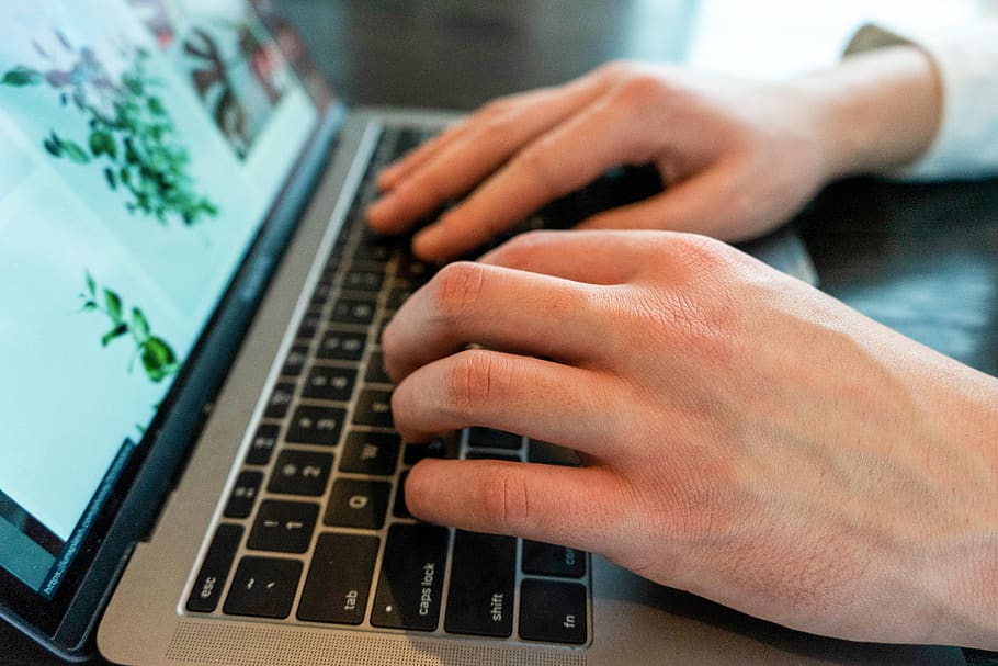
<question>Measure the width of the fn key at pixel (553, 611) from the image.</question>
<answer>1.6 cm</answer>
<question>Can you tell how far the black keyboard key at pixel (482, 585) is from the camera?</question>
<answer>20.2 cm</answer>
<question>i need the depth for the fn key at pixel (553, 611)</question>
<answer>19.9 cm</answer>
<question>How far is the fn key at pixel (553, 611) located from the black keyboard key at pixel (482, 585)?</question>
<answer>1.9 cm</answer>
